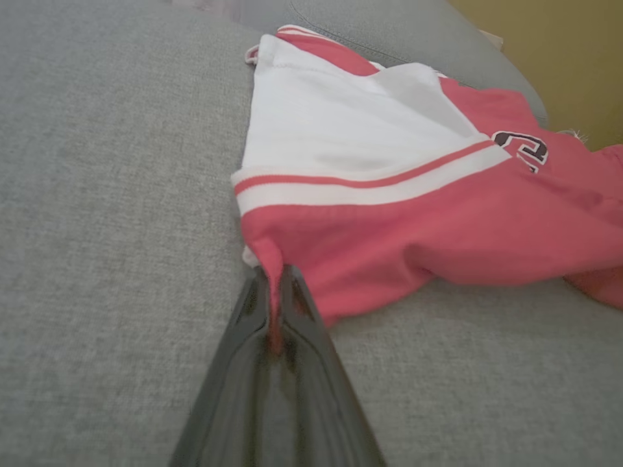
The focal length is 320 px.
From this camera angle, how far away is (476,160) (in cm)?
15.7

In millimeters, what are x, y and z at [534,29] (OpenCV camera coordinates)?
(502, -461, 765)

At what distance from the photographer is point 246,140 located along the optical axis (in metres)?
0.137

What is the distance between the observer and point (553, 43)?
0.718 metres

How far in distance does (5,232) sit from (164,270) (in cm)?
4.5

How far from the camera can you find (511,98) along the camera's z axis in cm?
27.0

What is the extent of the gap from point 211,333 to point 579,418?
0.137 m

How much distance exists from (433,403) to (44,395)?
0.347ft

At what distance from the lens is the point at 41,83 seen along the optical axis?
0.116 metres

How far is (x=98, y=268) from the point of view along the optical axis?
8.2cm

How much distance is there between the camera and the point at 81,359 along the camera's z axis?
0.225 feet

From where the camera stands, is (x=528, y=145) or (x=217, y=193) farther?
(x=528, y=145)

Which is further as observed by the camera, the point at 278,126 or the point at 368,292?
the point at 278,126

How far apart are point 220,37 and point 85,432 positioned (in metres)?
0.229

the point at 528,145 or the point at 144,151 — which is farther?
the point at 528,145

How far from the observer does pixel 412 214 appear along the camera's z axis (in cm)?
12.6

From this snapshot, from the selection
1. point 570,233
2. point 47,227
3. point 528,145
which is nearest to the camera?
point 47,227

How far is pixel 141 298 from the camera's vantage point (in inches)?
3.24

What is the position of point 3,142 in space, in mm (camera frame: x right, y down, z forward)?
(-103, -31, 93)

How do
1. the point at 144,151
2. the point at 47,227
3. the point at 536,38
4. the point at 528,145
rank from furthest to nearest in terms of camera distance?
1. the point at 536,38
2. the point at 528,145
3. the point at 144,151
4. the point at 47,227

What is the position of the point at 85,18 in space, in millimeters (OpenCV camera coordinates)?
(-125, -121, 163)

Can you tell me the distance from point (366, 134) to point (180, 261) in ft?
0.346

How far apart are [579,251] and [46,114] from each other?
214mm
